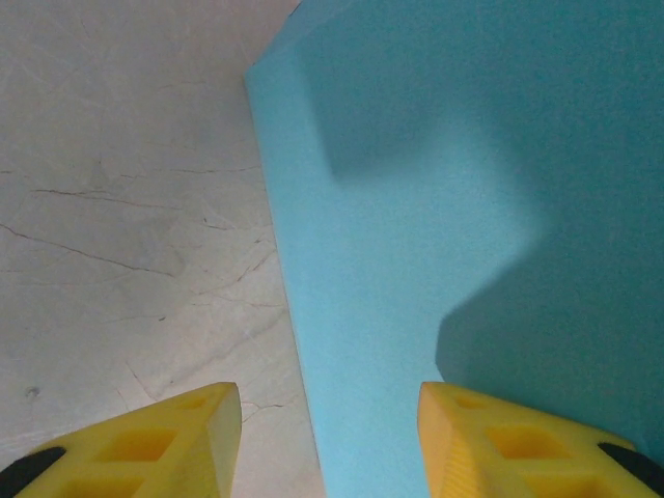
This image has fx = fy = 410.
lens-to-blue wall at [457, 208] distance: 87 mm.
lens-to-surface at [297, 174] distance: 148 mm.
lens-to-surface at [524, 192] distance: 73 mm.
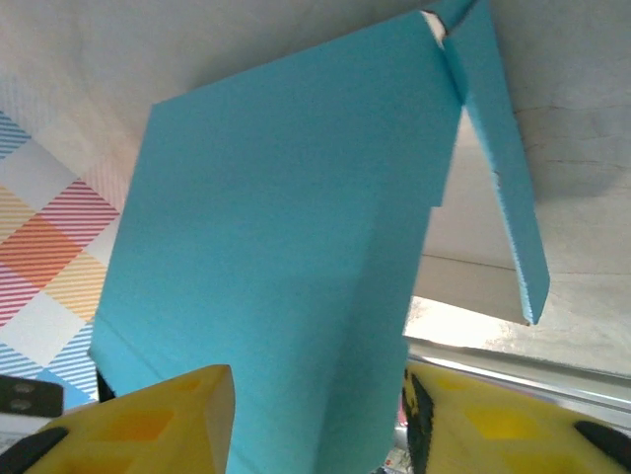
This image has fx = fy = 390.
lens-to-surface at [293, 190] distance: 125 mm.
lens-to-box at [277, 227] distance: 126 mm.
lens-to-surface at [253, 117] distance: 149 mm.
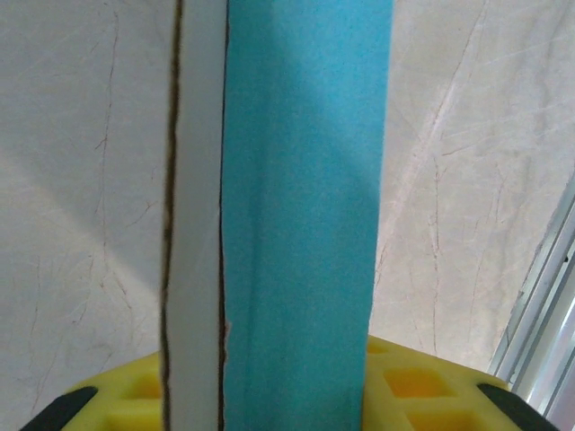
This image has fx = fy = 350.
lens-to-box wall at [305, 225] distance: 54 mm.
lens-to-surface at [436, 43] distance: 190 mm.
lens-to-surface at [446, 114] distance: 195 mm.
